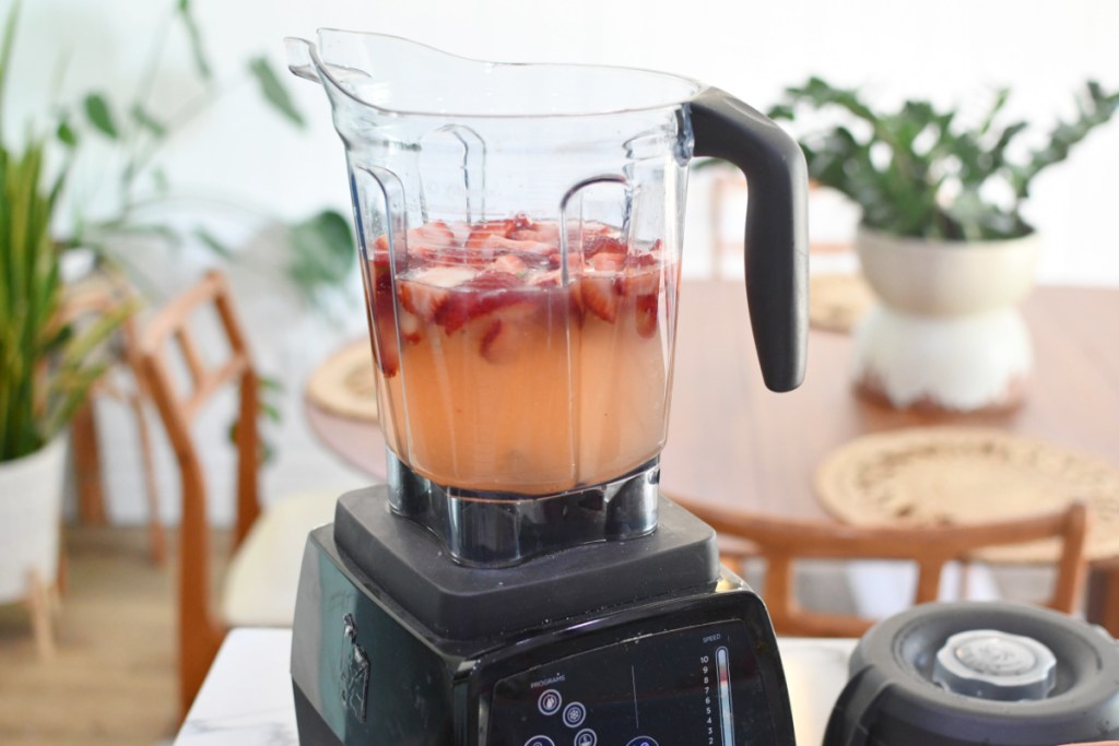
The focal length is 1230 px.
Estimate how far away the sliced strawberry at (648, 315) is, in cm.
70.2
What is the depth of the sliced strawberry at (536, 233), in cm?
69.0
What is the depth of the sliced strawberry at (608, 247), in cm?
69.2
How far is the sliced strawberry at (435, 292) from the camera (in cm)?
67.6
